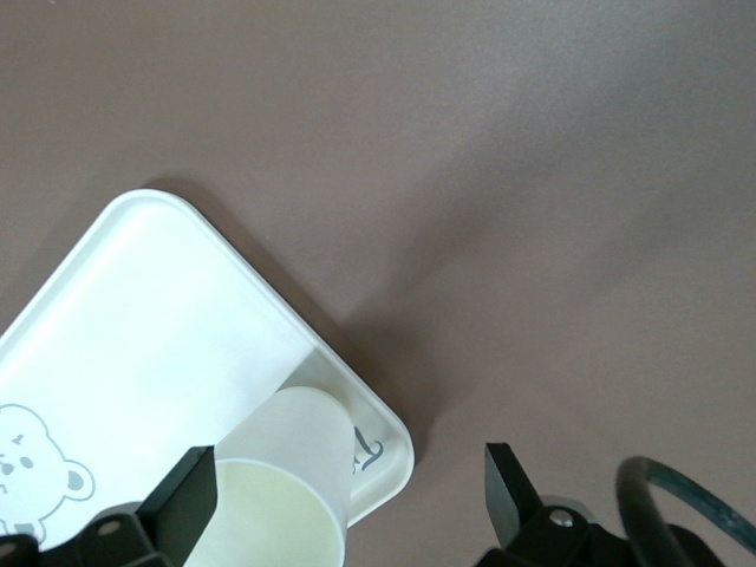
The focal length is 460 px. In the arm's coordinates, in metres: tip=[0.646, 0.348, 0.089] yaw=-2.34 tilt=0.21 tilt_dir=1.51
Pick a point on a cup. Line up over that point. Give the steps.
Cup: at (285, 461)
Where the gripper would land: (385, 354)
Error right in the image ≈ -0.027 m
Error up in the image ≈ -0.011 m
Image right, in the arm's axes = (cos(yaw), sin(yaw)) = (cos(-2.34), sin(-2.34)) = (-0.696, -0.718)
Image up, in the arm's axes = (-sin(yaw), cos(yaw)) = (0.718, -0.696)
Move = error right × image right + error up × image up = -0.027 × (-0.696, -0.718) + (-0.011) × (0.718, -0.696) = (0.011, 0.027) m
Goal = tip + move = (0.646, 0.348) + (0.011, 0.027) = (0.657, 0.375) m
Distance to move = √(0.011² + 0.027²) = 0.029 m
Already lined up (within 0.02 m)? 0.029 ≥ 0.02, so no
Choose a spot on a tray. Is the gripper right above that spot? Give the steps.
Tray: at (154, 339)
Where the gripper would land: (385, 354)
Error right in the image ≈ -0.132 m
Error up in the image ≈ 0.004 m
Image right, in the arm's axes = (cos(yaw), sin(yaw)) = (cos(-2.34), sin(-2.34)) = (-0.696, -0.718)
Image up, in the arm's axes = (-sin(yaw), cos(yaw)) = (0.718, -0.696)
Move = error right × image right + error up × image up = -0.132 × (-0.696, -0.718) + 0.004 × (0.718, -0.696) = (0.095, 0.092) m
Goal = tip + move = (0.646, 0.348) + (0.095, 0.092) = (0.741, 0.440) m
Distance to move = √(0.095² + 0.092²) = 0.132 m
Lined up (within 0.02 m)? 0.132 ≥ 0.02, so no
